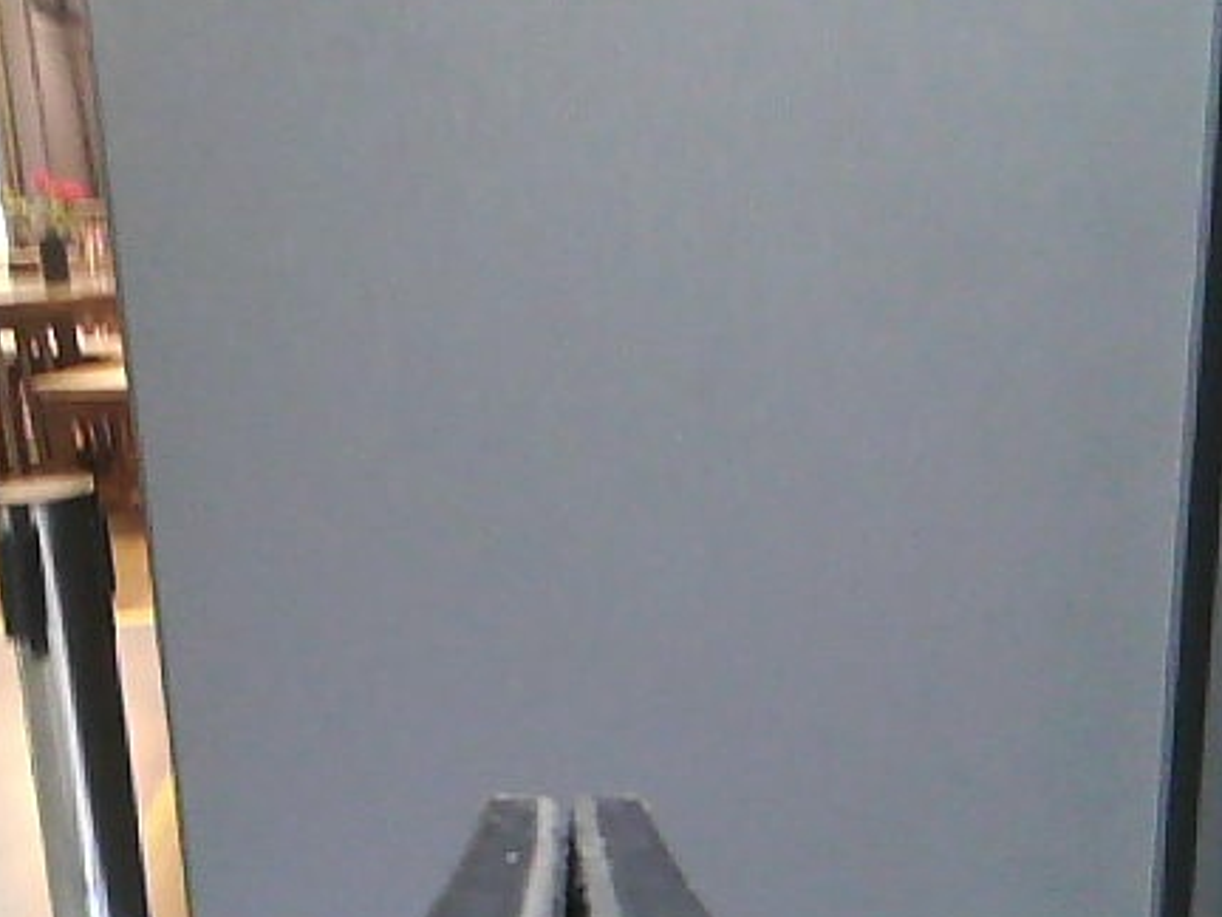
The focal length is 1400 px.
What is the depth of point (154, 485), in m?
0.51
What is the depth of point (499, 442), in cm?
51.7
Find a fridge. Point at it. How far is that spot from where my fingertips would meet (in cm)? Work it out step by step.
Where the fingertips would meet: pixel (567, 894), depth ≈ 12.0 cm
Fridge: pixel (654, 425), depth ≈ 51.9 cm
Forward = object depth - fingertip depth = 51.9 - 12.0 = 39.9 cm
Right of the fingertips ≈ 3.3 cm
Down from the fingertips ≈ -7.4 cm
Total distance = √(forward² + right² + down²) = √(39.9² + 3.3² + (-7.4)²) = 40.7 cm
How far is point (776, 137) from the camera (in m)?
0.49
